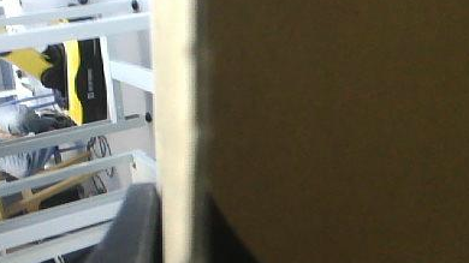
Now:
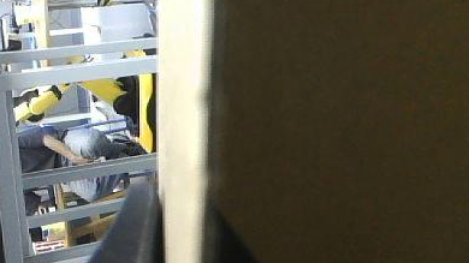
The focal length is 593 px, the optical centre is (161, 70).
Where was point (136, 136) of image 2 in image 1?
[65, 109]
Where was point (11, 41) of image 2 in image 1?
out of view
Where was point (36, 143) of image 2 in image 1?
out of view
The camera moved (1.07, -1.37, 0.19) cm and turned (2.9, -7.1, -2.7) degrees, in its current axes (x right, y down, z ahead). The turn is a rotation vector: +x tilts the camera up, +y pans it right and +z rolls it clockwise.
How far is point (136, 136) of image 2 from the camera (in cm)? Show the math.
Match in image 1: (65, 109)
Lens distortion: small
Corrected for the turn = (65, 109) rotated by (-2.9, 7.1, 2.7) degrees = (137, 136)
Disparity in x = 137 - 136 = 1 px, too small to triangulate
Depth by eye ~ 357.0 cm
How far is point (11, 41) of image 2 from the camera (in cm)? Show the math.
Match in image 1: out of view, so can't triangulate
Depth by eye ~ 384.3 cm
